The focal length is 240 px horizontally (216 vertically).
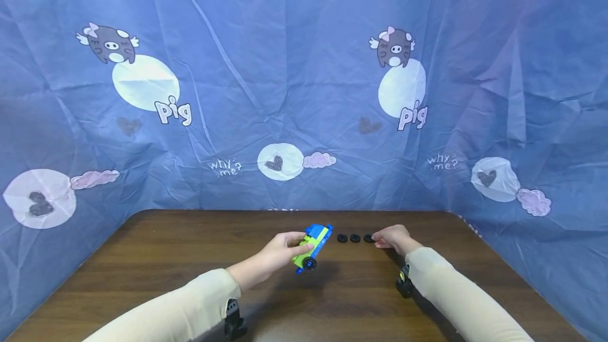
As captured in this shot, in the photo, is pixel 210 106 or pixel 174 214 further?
pixel 174 214

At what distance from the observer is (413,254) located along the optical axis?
1.533ft

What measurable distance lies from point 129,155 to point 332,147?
0.503 m

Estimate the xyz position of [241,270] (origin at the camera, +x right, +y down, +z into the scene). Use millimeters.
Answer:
(-102, 171, 373)

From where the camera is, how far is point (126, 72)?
1.747 ft

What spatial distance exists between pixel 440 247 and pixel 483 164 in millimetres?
265

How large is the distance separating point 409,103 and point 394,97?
4.7 cm

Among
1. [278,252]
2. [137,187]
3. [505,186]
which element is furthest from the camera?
[137,187]

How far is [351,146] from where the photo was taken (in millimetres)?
629

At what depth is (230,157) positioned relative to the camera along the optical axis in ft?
2.012

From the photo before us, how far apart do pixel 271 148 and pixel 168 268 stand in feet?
1.271

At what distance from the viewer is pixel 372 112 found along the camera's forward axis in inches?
22.34

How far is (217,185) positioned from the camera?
0.670 m

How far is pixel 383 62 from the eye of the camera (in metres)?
0.499

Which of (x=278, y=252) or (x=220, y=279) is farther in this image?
(x=278, y=252)

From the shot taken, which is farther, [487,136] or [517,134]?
[487,136]

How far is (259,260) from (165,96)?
48.2cm

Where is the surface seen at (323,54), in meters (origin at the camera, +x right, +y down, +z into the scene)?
(0.035, -0.276, 0.508)

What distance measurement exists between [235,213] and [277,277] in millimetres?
295

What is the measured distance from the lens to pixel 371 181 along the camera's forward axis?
2.300ft

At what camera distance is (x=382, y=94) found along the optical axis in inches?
21.13

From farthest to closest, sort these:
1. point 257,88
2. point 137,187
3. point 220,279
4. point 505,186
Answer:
1. point 137,187
2. point 505,186
3. point 257,88
4. point 220,279

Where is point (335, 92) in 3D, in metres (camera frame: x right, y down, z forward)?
(0.069, -0.206, 0.560)
